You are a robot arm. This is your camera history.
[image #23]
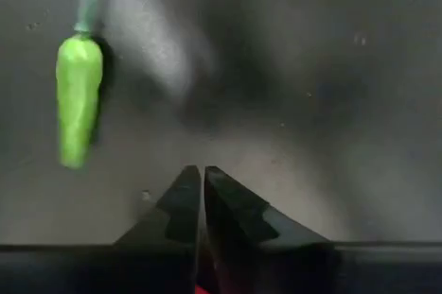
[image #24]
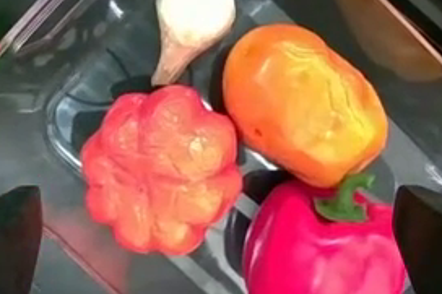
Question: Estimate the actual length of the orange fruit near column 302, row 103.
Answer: 86 mm

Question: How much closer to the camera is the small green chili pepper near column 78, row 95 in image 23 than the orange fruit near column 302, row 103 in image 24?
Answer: 126 mm

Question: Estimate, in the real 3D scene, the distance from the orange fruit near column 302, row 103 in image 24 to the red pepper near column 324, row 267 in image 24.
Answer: 75 mm

